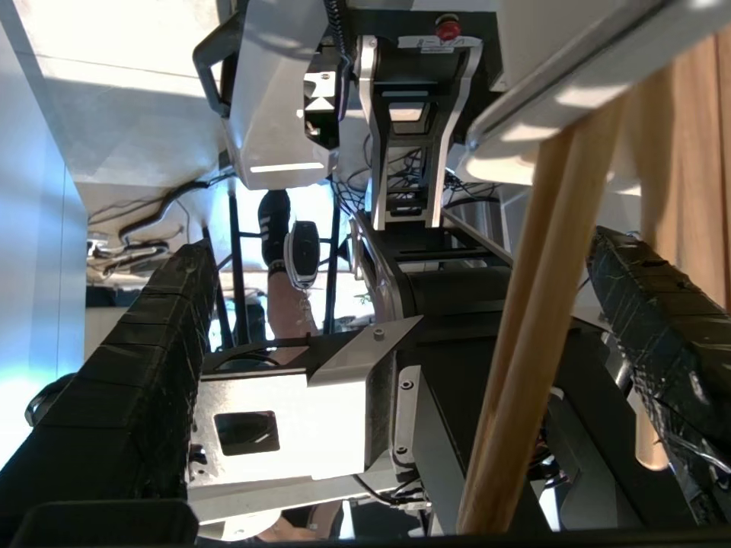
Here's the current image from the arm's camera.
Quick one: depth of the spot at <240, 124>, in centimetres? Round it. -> 71 centimetres.
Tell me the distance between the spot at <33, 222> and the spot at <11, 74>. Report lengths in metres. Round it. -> 0.24 metres.
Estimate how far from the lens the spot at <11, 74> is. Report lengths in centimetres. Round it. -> 74 centimetres.
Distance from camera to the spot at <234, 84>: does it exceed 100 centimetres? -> No.
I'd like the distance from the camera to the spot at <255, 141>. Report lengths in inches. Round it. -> 29 inches.
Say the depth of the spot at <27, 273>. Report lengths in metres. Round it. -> 0.79 metres.
